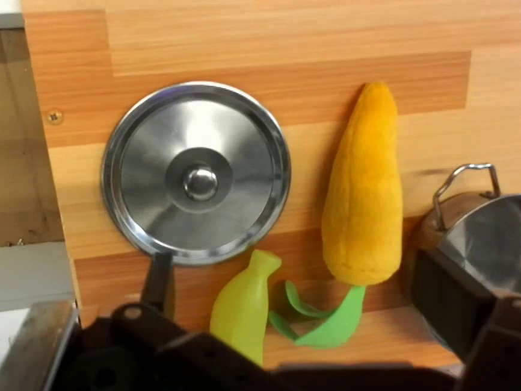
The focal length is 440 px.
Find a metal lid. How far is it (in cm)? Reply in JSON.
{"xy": [199, 180], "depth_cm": 23.4}
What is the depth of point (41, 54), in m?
0.21
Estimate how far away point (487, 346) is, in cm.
9.2
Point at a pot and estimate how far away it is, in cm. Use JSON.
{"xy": [518, 241], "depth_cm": 24.5}
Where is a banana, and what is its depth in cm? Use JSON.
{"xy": [240, 305], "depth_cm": 24.2}
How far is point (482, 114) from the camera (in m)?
0.25
